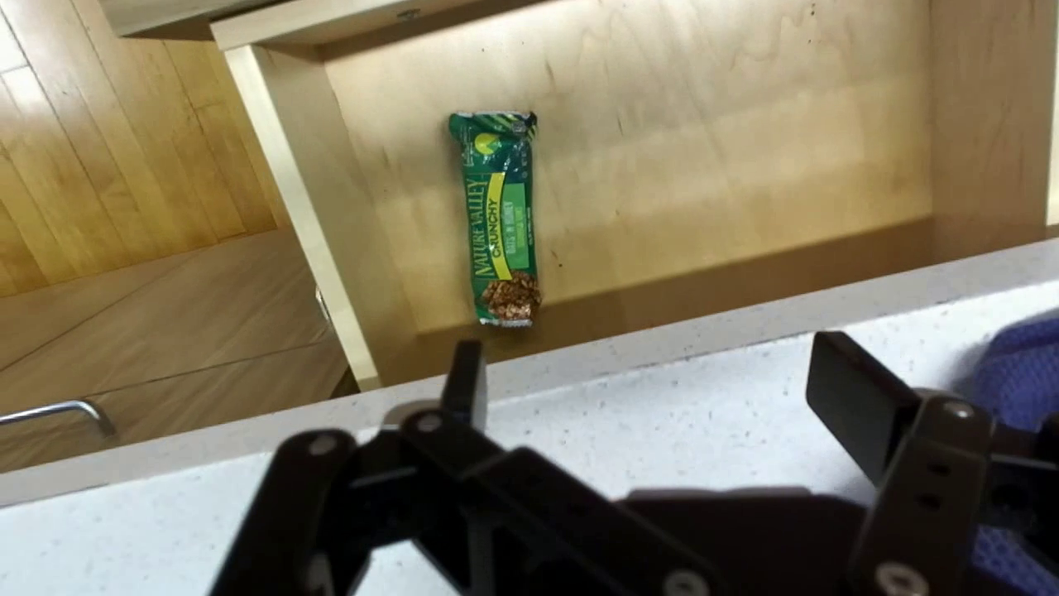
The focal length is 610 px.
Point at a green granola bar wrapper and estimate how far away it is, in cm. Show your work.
Location: (505, 223)
Endpoints: (491, 112), (497, 325)
Span in the image = √((497 - 491)² + (325 - 112)²) = 213 px
Real span ≈ 13.0 cm
Depth = focal length × real span / span in the image = 610 × 13.0 / 213 = 37.2 cm
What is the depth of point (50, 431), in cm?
39.1
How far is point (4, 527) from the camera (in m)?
0.27
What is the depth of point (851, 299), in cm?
25.9
